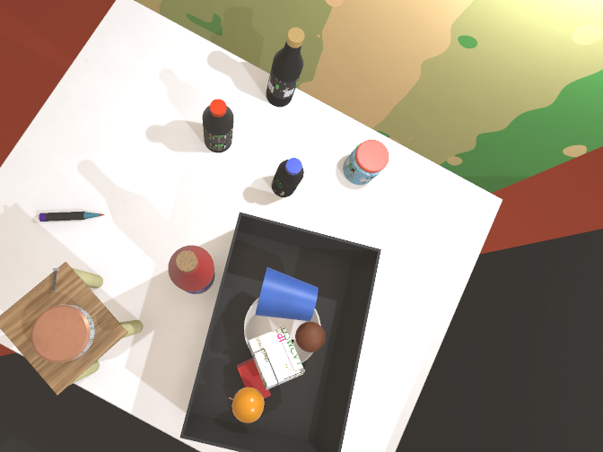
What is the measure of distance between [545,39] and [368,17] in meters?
0.280

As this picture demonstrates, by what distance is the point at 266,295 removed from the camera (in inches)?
31.94

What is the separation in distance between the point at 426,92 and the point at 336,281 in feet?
1.381

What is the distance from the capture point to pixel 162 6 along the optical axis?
3.566 feet

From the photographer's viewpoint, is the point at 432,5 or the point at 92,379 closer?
the point at 432,5

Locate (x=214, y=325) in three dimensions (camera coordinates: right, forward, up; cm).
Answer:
(-17.5, 92.4, -20.0)

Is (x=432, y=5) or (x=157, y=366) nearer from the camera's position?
(x=432, y=5)

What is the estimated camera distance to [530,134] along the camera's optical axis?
3.018ft

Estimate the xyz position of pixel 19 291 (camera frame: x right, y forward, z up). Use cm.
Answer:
(-55.5, 87.0, -13.0)

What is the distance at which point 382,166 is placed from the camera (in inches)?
37.09

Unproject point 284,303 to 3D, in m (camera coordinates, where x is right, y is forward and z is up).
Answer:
(-0.032, 0.818, -0.137)

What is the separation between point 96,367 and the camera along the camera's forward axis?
2.794 feet

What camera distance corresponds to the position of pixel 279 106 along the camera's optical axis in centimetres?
103.0

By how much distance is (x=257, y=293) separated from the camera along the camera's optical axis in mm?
950

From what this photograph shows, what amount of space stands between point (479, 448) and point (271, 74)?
0.900m

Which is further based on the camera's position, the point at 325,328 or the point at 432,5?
the point at 325,328

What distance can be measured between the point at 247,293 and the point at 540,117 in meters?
0.637

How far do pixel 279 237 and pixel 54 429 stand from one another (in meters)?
0.790

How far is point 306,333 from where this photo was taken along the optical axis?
2.810 ft

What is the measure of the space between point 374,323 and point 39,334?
2.076 feet

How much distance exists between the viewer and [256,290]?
0.951 metres
